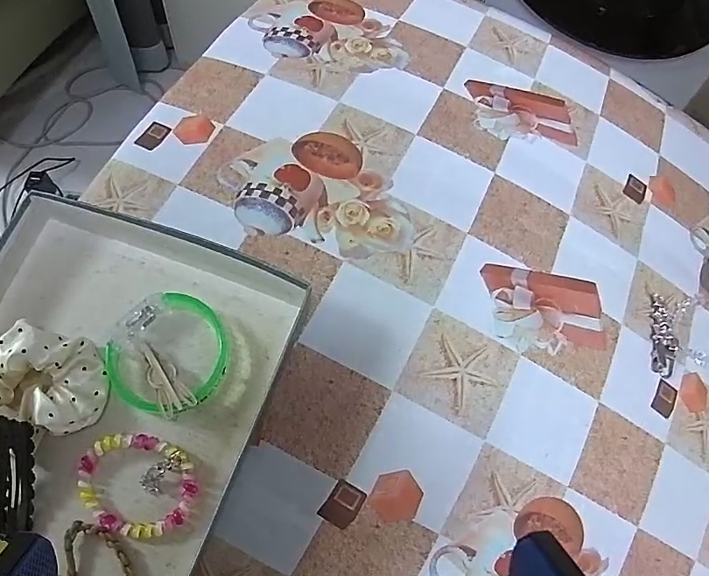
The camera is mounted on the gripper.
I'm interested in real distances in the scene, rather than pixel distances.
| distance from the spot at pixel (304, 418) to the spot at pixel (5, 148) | 114.2 cm |
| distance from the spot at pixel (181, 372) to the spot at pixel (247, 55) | 28.3 cm |
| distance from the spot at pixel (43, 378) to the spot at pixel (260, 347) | 13.9 cm |
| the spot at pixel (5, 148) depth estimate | 104.7 cm |
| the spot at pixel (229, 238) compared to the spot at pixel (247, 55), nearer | the spot at pixel (229, 238) |
